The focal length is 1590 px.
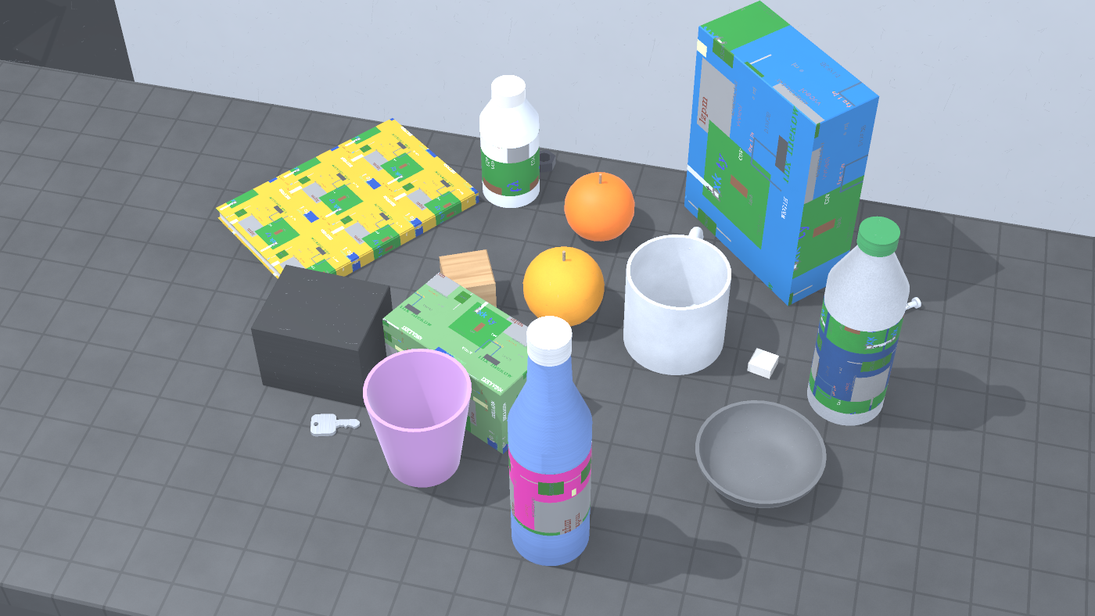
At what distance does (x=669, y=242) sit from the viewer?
4.371ft

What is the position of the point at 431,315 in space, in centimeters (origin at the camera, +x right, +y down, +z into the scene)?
(-9.3, 0.6, 127.7)

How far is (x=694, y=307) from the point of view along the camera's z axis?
4.178ft

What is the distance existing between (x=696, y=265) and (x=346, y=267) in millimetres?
309

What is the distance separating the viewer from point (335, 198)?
1460mm

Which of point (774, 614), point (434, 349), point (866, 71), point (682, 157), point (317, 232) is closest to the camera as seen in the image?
point (774, 614)

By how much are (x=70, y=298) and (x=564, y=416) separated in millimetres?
534

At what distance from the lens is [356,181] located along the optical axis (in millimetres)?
1475

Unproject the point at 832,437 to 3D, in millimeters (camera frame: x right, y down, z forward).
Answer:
(231, 105, 1285)

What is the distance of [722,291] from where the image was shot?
128.5cm

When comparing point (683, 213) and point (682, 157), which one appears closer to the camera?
point (683, 213)

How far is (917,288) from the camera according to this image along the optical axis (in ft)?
4.584

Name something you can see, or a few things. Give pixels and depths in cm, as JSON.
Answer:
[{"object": "block", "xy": [762, 363], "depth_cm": 132.4}, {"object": "mug", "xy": [676, 284], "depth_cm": 137.0}]

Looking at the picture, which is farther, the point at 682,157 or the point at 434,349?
the point at 682,157

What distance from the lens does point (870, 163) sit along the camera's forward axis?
1.879 meters

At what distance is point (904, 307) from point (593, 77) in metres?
0.762

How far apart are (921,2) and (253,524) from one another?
3.051ft

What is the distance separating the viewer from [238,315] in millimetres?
1379
